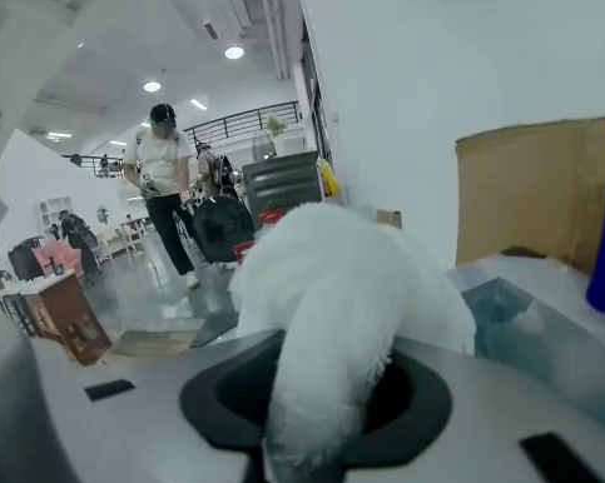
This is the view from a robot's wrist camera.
**Question:** Give the depth of pixel <159, 307> relative to the camera. No need to be exact.
**Answer:** about 55 inches

**Question:** what is distance of pixel <272, 168> to the camera
No need to be exact.
**Answer:** about 44 inches

**Question:** Range to pixel <313, 162>? No need to be exact.
**Answer:** about 44 inches

**Question:** Who is nearer to the camera, pixel <258, 199> or pixel <376, 138>?
**Answer:** pixel <376, 138>

